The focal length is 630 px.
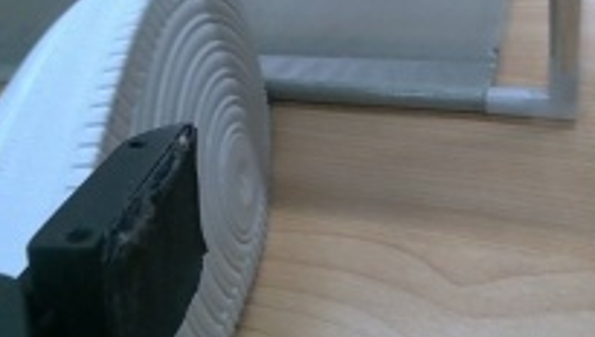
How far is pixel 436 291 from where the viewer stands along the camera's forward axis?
8.35 inches

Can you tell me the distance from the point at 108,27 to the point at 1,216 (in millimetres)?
55

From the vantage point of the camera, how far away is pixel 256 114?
0.241 m

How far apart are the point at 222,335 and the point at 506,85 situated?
0.496 ft

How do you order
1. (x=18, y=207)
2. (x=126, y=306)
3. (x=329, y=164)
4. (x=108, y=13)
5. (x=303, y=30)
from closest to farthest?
(x=126, y=306), (x=18, y=207), (x=108, y=13), (x=329, y=164), (x=303, y=30)

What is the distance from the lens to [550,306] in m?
0.198

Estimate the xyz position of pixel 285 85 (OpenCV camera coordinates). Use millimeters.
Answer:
(-5, -38, 285)

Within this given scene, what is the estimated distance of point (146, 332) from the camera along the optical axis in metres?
0.073

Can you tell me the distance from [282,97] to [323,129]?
0.029 metres

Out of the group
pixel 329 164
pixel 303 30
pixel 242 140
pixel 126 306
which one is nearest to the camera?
pixel 126 306

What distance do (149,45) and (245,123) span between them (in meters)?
0.061

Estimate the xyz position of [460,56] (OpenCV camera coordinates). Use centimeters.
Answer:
(7.3, -5.0, 27.5)

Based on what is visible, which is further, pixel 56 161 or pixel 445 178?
pixel 445 178

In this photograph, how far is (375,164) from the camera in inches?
9.96

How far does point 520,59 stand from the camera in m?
0.267

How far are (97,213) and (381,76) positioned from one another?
21.6cm

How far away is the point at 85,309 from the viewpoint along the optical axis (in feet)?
0.214

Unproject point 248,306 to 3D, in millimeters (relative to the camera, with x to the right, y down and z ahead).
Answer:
(-17, 48, 229)

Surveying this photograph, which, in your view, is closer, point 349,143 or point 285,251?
point 285,251

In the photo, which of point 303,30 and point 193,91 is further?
point 303,30

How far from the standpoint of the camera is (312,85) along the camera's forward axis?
11.04 inches

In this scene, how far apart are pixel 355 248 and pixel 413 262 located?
0.074 feet

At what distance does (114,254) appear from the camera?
0.066 metres
